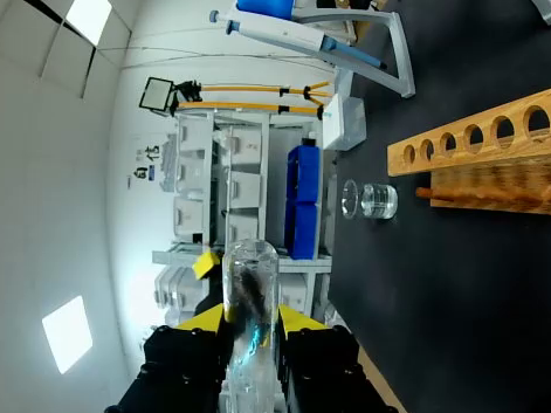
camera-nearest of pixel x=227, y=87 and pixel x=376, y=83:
Pixel x=376, y=83
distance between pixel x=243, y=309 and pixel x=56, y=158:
2.22m
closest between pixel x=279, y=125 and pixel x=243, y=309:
Pixel x=243, y=309
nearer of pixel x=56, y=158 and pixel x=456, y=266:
Pixel x=456, y=266
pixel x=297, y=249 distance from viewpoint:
1.81m
